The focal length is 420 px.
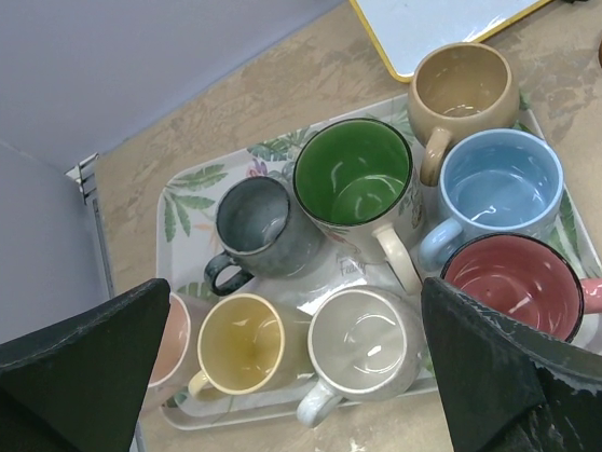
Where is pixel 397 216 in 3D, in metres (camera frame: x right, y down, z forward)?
(0.078, -0.008, 0.336)

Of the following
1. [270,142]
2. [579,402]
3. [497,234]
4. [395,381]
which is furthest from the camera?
[270,142]

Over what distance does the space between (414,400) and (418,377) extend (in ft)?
0.07

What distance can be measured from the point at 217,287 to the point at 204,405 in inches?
5.17

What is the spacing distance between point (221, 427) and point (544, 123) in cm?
45.5

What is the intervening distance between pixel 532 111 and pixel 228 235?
0.34 metres

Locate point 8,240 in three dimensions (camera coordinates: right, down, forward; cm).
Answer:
(-35.1, 1.7, 51.2)

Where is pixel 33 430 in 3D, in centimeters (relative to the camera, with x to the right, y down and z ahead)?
(-4.9, 3.8, 7.9)

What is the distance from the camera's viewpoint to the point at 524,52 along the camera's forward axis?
0.45 m

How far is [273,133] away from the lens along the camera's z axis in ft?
1.78

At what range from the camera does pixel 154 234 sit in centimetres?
55.9

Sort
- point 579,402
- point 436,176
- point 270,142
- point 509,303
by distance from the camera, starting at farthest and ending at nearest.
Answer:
point 270,142, point 436,176, point 509,303, point 579,402

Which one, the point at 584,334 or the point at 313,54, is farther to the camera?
the point at 313,54

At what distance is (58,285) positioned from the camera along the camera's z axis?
21.35 inches

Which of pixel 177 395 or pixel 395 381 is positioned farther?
pixel 177 395

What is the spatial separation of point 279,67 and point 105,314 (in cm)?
53.1

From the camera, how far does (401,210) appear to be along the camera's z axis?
13.17 inches

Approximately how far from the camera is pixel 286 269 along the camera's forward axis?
0.41 metres

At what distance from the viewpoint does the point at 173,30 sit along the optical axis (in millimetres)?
553

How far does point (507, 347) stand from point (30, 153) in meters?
0.71

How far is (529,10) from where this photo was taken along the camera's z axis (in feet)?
1.44

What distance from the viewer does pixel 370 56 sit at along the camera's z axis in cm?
52.8

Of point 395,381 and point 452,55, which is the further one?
point 452,55
